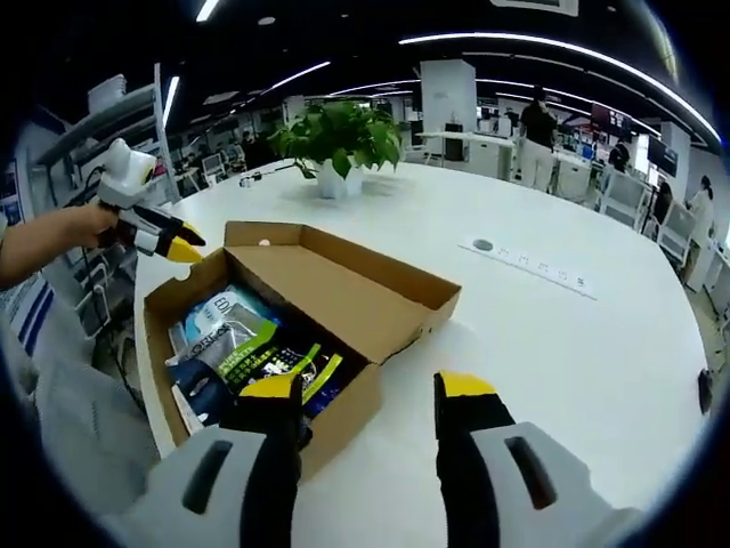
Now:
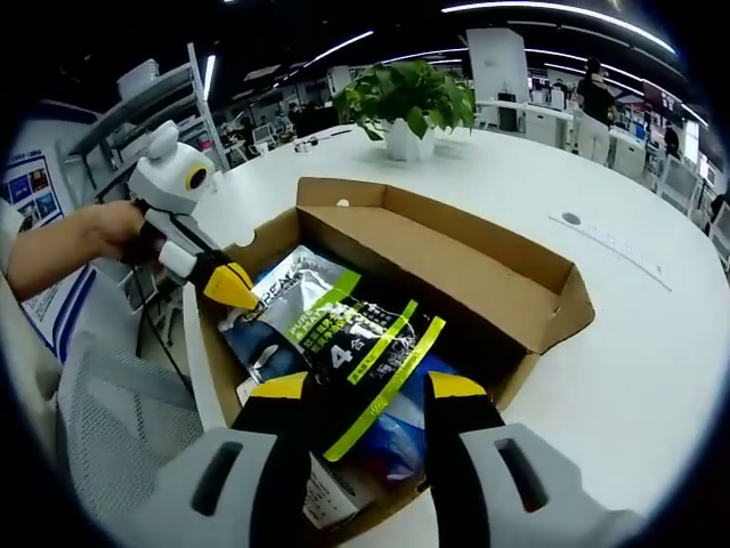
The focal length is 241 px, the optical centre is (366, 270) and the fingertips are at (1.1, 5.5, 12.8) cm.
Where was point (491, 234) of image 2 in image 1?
[388, 267]
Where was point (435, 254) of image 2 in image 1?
[328, 287]
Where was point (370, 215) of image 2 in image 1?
[286, 254]
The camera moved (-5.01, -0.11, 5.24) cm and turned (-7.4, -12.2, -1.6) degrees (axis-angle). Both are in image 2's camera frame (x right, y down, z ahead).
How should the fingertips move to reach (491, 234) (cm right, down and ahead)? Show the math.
Match in image 1: (388, 267)
Lens distortion: too large to triangulate
Depth ≈ 25.1 cm
Right of the camera ≈ 14.4 cm
Down from the camera ≈ -4.1 cm
From the fingertips = (right, down, depth) - fingertips = (14.4, -4.1, 25.1) - (1.1, 5.5, 12.8) = (13.3, -9.6, 12.3) cm
Between the fingers? no
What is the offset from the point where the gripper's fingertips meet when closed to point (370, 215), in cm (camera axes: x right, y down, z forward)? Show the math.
Match in image 1: (286, 254)
Lens distortion: too large to triangulate
Depth ≈ 31.4 cm
Right of the camera = (x - centre x) * depth / focal length = (370 - 366) * 31.4 / 241 = 0.5 cm
Down from the camera = (y - centre y) * depth / focal length = (215 - 270) * 31.4 / 241 = -7.2 cm
From the fingertips = (right, down, depth) - fingertips = (0.5, -7.2, 31.4) - (1.1, 5.5, 12.8) = (-0.6, -12.7, 18.6) cm
Between the fingers? no
